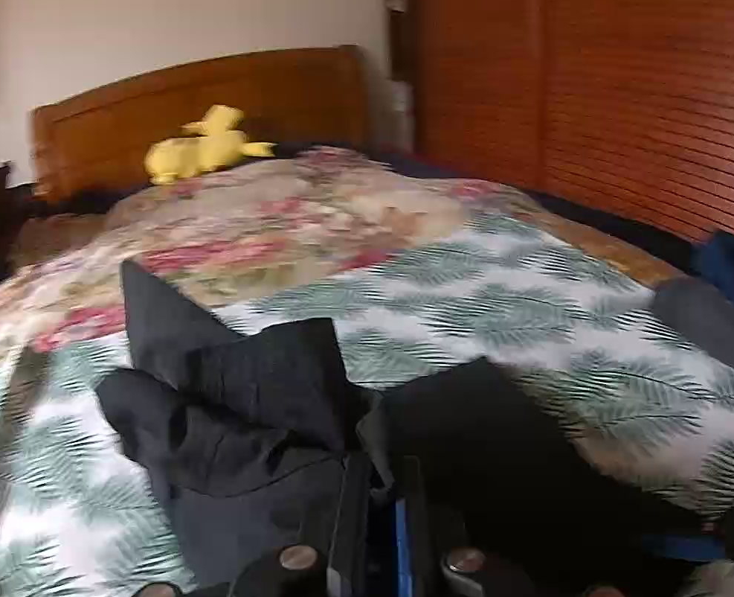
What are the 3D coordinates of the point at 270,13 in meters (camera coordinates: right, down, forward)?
(-0.425, -1.245, 1.680)

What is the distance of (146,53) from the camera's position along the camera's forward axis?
5.109ft

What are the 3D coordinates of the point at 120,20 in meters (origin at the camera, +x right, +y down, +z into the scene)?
(-1.026, -1.191, 1.448)

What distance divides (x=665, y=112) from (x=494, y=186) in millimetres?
422

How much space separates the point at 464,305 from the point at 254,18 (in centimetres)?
172.1

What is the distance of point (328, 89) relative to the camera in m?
1.832

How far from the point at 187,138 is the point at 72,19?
836 millimetres

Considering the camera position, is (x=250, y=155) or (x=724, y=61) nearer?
(x=724, y=61)

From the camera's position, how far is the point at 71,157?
151.5 centimetres

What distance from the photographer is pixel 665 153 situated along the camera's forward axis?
0.749 m

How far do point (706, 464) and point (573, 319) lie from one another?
269 millimetres

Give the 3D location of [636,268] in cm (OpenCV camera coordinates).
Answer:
(40.8, -5.6, 61.0)

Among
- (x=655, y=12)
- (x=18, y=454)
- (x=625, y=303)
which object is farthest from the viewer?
(x=655, y=12)

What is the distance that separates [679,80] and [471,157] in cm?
81.8

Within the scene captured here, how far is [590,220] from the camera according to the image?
0.792 m

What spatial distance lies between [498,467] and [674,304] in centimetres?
31.8

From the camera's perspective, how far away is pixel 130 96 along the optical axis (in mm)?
1552

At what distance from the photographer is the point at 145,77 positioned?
155.8 cm

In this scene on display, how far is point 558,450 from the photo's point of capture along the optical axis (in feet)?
1.116

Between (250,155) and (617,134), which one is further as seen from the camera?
(250,155)

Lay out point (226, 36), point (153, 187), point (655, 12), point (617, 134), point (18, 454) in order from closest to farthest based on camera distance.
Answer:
point (18, 454) → point (655, 12) → point (617, 134) → point (153, 187) → point (226, 36)

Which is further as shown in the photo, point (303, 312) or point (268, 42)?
point (268, 42)

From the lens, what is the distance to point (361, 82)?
1.887 m
